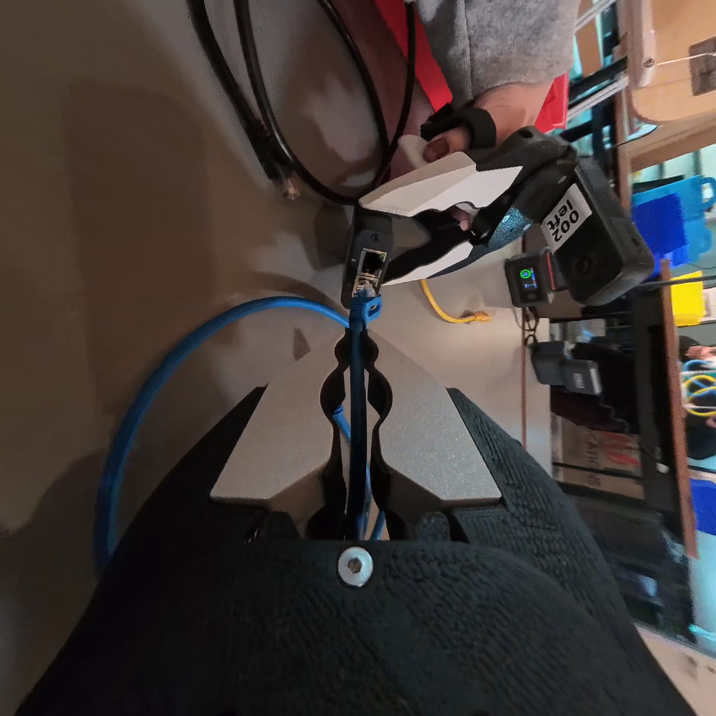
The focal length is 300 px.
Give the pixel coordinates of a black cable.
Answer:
(271, 116)

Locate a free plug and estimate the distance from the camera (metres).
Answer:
(285,186), 0.172 metres

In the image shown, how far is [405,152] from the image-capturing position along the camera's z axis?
0.583ft

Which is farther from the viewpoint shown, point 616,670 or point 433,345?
point 433,345

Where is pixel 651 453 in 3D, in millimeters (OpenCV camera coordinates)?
(1248, 407, 1278)

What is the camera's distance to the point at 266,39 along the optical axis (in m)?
0.177

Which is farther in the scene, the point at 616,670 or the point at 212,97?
the point at 212,97

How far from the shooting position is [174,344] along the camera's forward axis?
0.447 ft

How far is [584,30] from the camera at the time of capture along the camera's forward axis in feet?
1.837

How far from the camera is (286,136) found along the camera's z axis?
7.27 inches

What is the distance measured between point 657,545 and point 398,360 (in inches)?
164.80

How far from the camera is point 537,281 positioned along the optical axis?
434 millimetres

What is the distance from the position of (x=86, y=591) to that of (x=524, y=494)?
15.6cm

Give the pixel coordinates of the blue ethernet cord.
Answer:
(358, 407)

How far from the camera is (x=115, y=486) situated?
11.6cm

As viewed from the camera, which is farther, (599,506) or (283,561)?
(599,506)

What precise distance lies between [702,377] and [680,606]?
2.859 metres

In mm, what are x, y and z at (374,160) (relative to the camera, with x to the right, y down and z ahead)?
(13, -160, 244)

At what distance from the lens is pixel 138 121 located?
13.0cm

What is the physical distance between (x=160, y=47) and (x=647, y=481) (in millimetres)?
1867
